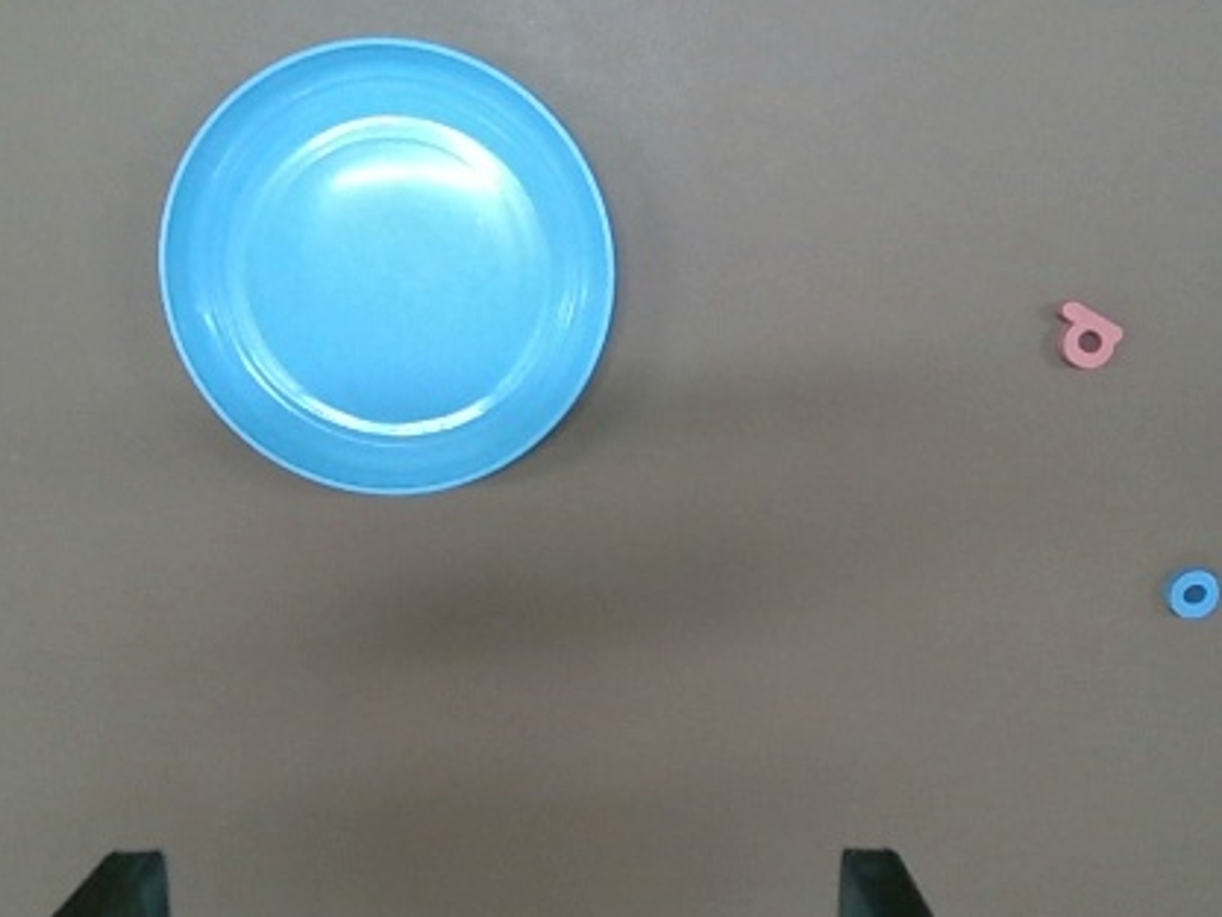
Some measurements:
**Question:** how wide the blue plate seen at (383, 242) is (centimeters)? Round it. Write numbers in words.
**Answer:** Twenty centimetres

